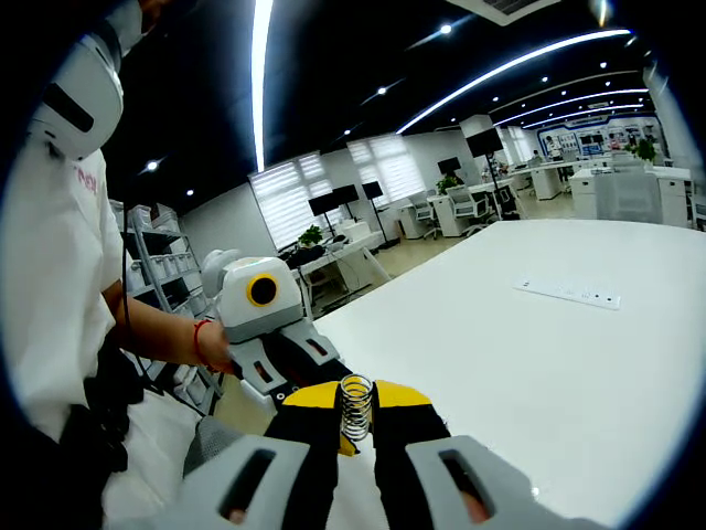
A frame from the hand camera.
From this vantage point, how far off is the spot at (273, 242) in m? 4.47
Answer this for the image: the spot at (361, 257) closer to the camera than the spot at (523, 426)? No
In this image, is the spot at (393, 299) over 0.36 m away from the camera? Yes
I want to know how far the spot at (523, 426) is from the spot at (361, 257). (in m) 3.00
the depth at the spot at (501, 218) in m? 3.18
i need the depth for the spot at (236, 400)
(in m) 1.69
Straight-line distance, the spot at (236, 400) to the spot at (501, 218) in m? 4.28
Measure the straight-line distance from the spot at (393, 299) to the spot at (273, 242). (in m) 4.23
